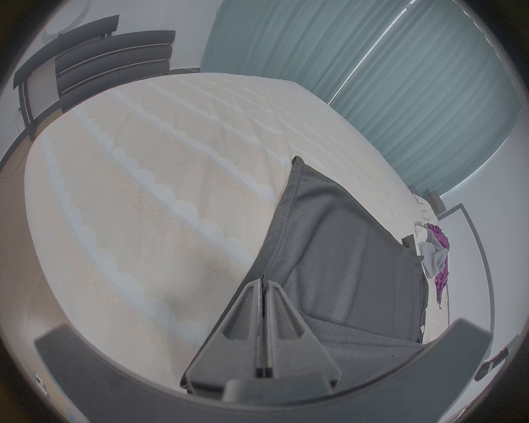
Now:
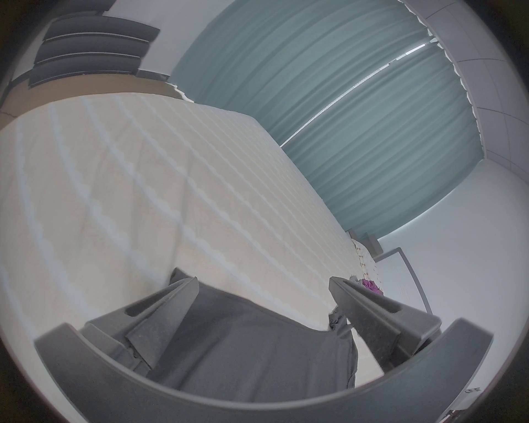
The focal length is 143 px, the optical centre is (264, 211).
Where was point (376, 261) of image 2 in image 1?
[439, 218]
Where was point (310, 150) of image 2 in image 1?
[357, 104]
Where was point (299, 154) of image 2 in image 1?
[347, 109]
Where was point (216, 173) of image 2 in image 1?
[293, 115]
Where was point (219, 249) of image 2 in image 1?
[314, 156]
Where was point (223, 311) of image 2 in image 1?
[330, 190]
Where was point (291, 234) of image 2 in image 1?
[360, 165]
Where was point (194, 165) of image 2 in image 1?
[276, 109]
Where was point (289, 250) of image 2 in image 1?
[361, 174]
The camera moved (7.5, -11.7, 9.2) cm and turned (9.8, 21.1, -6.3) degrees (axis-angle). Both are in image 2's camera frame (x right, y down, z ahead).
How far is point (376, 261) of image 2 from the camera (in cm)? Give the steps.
Match in image 1: (439, 218)
Lens distortion: too large to triangulate
Depth ≈ 153.5 cm
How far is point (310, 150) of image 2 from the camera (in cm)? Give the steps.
Match in image 1: (357, 104)
Lens distortion: too large to triangulate
Depth ≈ 127.5 cm
